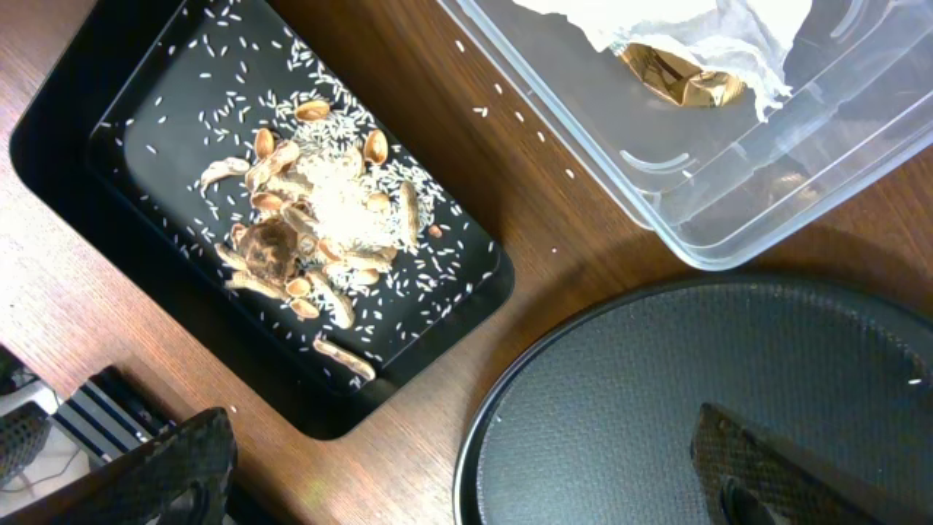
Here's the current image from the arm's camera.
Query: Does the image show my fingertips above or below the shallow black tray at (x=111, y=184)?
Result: below
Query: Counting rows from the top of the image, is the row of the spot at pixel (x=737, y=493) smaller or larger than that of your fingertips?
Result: larger
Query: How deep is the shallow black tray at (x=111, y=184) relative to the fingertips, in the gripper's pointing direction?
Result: ~241 mm
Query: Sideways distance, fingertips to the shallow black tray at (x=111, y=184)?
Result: left 245 mm
